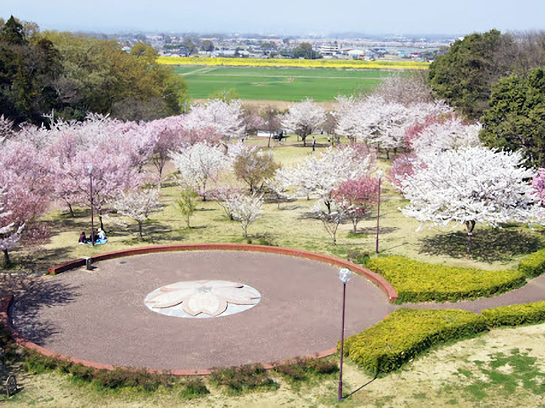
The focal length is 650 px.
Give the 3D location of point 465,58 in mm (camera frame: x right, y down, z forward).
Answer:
(16839, -12681, 56812)

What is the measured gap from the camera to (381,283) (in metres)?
26.7

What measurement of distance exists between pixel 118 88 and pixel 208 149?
2551cm

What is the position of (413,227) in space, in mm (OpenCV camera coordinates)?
(7725, 1291, 35781)

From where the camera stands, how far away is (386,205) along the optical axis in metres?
41.6

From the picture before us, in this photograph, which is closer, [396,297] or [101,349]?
[101,349]

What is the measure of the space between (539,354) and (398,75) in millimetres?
60036

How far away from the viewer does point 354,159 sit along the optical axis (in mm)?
43000

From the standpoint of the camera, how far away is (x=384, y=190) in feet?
151

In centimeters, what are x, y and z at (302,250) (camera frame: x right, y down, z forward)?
(145, 224, 3125)

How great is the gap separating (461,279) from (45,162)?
24.5 meters

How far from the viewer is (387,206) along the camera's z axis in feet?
136

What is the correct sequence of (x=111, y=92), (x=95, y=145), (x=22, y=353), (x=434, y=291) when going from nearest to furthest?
(x=22, y=353), (x=434, y=291), (x=95, y=145), (x=111, y=92)

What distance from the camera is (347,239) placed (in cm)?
3366

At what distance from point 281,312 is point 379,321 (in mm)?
3652

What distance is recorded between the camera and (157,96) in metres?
71.6

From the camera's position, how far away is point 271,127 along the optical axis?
75188 millimetres

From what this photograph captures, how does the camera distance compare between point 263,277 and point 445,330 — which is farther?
point 263,277

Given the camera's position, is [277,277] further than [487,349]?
Yes

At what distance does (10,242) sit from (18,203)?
388 centimetres

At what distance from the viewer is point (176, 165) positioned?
4491 cm

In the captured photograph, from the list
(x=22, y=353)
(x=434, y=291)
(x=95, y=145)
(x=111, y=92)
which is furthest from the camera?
(x=111, y=92)

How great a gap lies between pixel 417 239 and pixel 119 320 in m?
16.3
